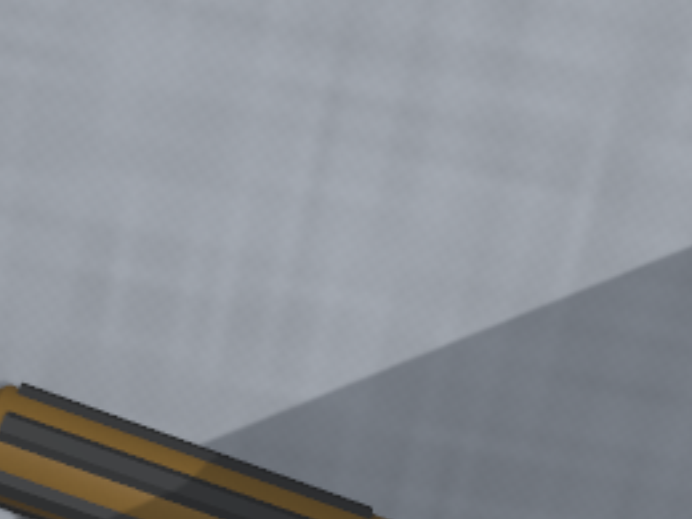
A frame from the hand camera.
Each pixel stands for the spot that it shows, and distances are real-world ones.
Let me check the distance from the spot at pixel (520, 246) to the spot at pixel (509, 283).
0.6 centimeters
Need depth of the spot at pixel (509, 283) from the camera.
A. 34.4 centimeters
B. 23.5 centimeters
B.
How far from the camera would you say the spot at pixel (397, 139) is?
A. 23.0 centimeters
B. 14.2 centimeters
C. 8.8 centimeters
A.
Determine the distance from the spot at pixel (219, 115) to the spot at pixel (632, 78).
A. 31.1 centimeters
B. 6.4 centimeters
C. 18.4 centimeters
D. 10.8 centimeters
B.
